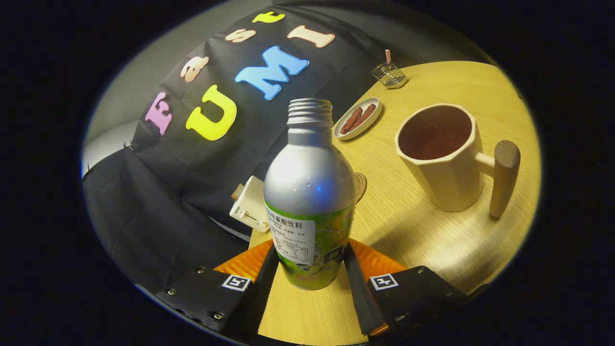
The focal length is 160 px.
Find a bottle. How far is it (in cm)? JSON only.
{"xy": [310, 201], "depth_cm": 8.2}
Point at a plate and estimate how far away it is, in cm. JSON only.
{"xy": [372, 100], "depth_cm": 47.6}
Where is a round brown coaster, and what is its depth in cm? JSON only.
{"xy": [362, 180], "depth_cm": 33.3}
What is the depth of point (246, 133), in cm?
69.6
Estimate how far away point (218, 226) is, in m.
0.825
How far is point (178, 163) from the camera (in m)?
0.672
